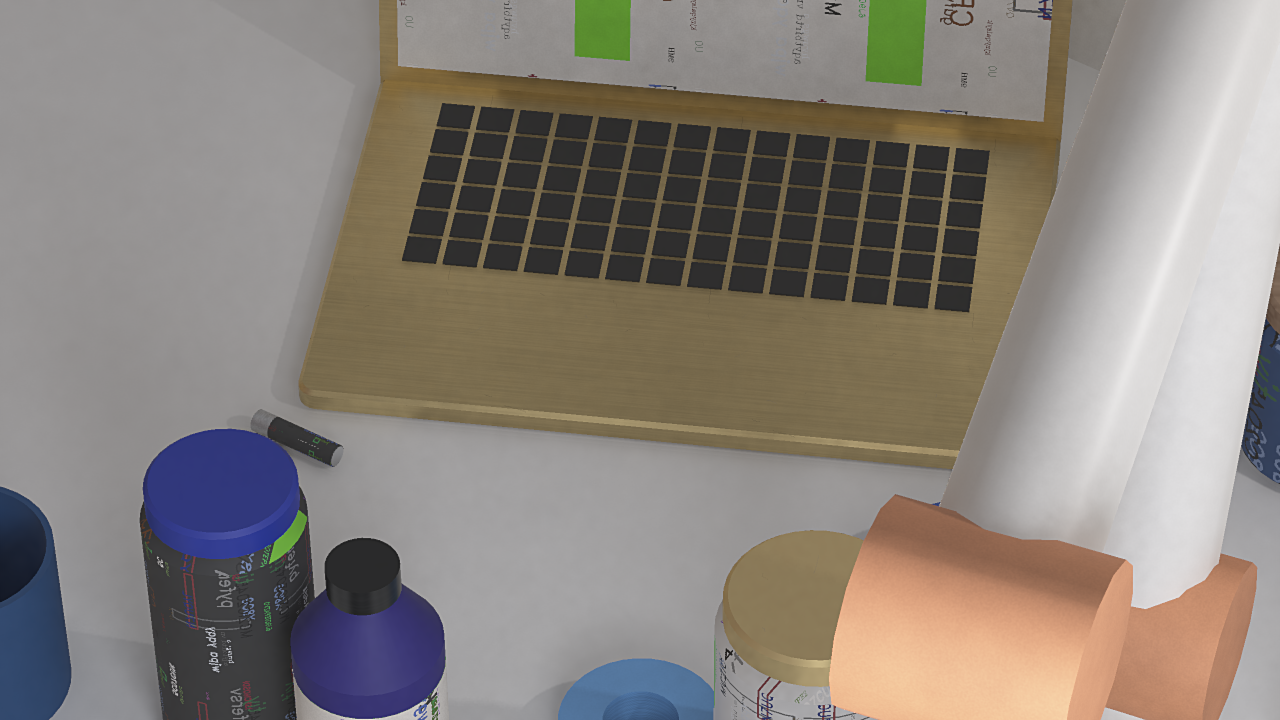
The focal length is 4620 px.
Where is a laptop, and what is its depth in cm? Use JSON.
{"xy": [695, 219], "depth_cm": 215.8}
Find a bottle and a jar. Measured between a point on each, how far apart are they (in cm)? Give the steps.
Bottle: at (368, 643), depth: about 182.8 cm
Jar: at (225, 574), depth: about 183.9 cm
Difference across the image: about 6.3 cm
Depth difference = 183.9 - 182.8 = 1.1 cm
Total distance = sqrt(difference across the image^2 + depth difference^2) = sqrt(6.3^2 + 1.1^2) = 6.4 cm
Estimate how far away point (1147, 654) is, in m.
1.697
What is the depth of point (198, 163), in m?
2.206
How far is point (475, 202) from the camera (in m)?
2.166
